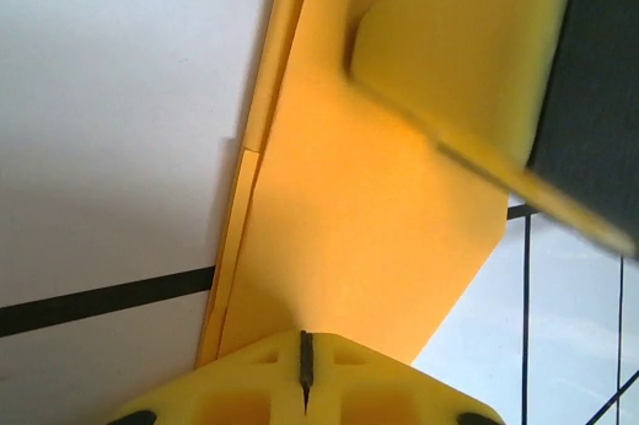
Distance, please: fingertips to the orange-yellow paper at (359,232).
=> 2.8 centimetres
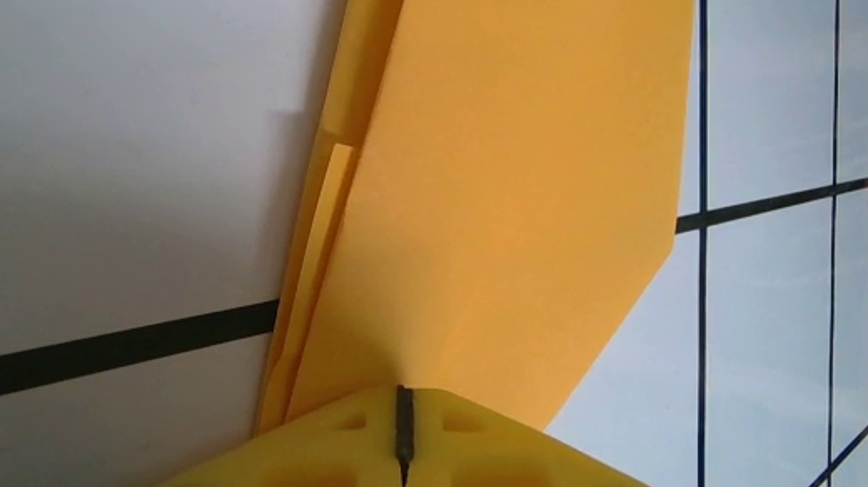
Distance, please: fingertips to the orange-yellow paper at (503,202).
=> 3.9 centimetres
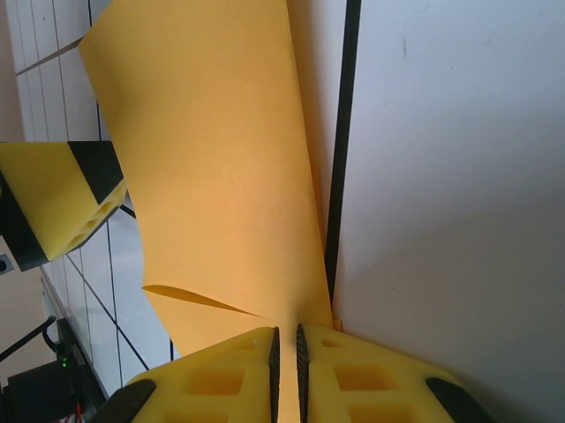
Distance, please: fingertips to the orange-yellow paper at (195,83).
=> 7.8 centimetres
